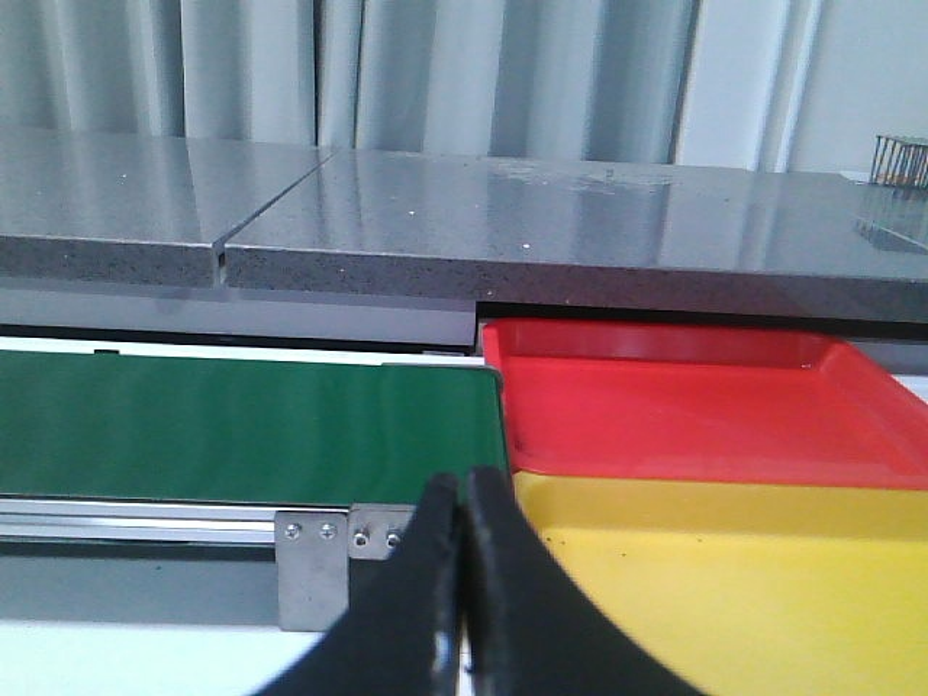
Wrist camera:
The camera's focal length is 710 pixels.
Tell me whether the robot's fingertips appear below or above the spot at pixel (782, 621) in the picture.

Above.

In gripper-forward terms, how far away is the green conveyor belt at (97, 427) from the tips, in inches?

9.3 in.

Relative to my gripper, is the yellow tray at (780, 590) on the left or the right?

Right.

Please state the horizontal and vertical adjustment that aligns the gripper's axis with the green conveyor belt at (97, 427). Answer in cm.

Left 19.5 cm / down 10.9 cm.

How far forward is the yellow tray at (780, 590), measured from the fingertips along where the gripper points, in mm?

213 mm.

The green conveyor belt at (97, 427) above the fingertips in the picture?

Yes.

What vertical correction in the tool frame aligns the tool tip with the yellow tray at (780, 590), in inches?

Down 7.6 in.

